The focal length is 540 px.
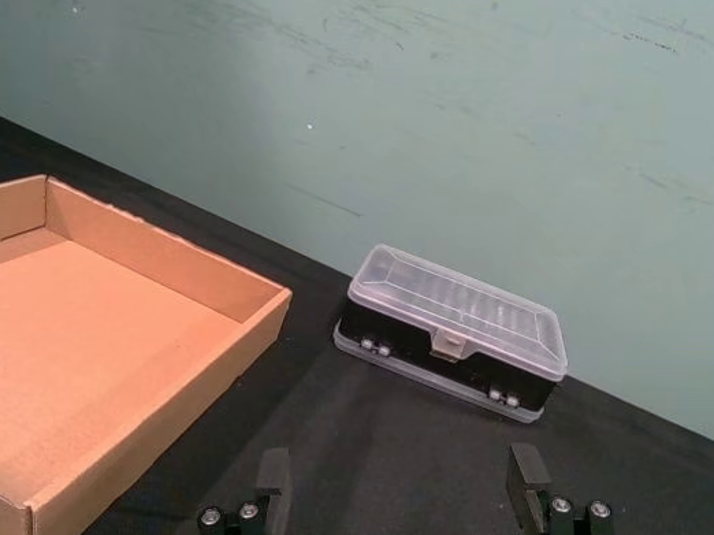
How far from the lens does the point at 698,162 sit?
0.589 m

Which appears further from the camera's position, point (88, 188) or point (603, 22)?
point (603, 22)

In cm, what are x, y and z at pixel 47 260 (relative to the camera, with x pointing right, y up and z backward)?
(-20.8, 0.5, -36.1)

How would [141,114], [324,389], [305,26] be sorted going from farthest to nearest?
[141,114], [305,26], [324,389]

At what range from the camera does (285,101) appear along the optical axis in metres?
0.731

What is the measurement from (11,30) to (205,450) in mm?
875

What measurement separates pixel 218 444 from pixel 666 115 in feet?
1.883

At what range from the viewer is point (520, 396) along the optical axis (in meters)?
0.365

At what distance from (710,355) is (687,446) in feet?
0.985

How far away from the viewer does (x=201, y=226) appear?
47.3 cm

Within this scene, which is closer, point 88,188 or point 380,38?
point 88,188

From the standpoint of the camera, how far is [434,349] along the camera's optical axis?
0.365 meters

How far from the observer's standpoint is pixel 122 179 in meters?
0.503

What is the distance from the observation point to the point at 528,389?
1.190 feet

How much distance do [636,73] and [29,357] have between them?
619 mm

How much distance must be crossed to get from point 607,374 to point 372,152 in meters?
0.430

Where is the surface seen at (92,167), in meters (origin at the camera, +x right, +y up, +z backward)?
(-0.249, 0.094, -0.507)

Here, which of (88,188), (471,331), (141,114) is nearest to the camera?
(471,331)

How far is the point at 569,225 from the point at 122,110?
66.8 centimetres

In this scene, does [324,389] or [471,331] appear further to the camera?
[471,331]

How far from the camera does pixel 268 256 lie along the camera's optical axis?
18.30 inches

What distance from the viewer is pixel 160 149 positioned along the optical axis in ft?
2.711

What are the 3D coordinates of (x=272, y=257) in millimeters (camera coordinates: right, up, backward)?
(-72, 8, -465)
